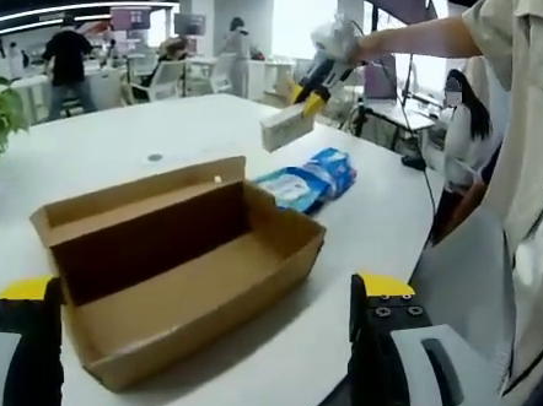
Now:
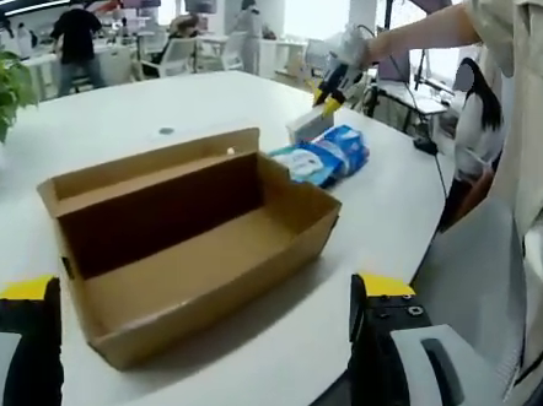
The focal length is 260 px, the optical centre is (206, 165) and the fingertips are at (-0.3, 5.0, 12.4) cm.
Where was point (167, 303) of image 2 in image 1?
[158, 329]
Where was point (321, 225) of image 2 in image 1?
[306, 250]
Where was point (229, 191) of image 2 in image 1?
[216, 219]
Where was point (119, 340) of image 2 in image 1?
[113, 364]
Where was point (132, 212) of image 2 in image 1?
[122, 241]
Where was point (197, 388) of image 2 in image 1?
out of view
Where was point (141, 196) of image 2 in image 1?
[132, 226]
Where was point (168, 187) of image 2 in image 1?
[158, 216]
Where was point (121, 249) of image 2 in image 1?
[112, 277]
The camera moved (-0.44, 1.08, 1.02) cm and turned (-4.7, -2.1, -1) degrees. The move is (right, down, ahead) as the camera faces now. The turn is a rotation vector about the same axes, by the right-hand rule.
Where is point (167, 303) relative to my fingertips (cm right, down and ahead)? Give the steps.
Same point in image 1: (158, 329)
Lens distortion: too large to triangulate
Depth ~ 25.5 cm
Right of the camera ~ -4.3 cm
Down from the camera ~ 15.2 cm
Offset = (right, down, depth) - fingertips = (-4.3, 15.2, 25.5) - (-0.3, 5.0, 12.4) = (-4.0, 10.2, 13.1) cm
Is that point where the fingertips would close? no
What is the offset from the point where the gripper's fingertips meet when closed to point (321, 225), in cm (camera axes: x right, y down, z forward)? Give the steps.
Same point in image 1: (306, 250)
Lens distortion: too large to triangulate
Depth ~ 25.5 cm
Right of the camera ~ 12.3 cm
Down from the camera ~ 6.5 cm
Offset = (right, down, depth) - fingertips = (12.3, 6.5, 25.5) - (-0.3, 5.0, 12.4) = (12.6, 1.5, 13.1) cm
Is that point where the fingertips would close? no
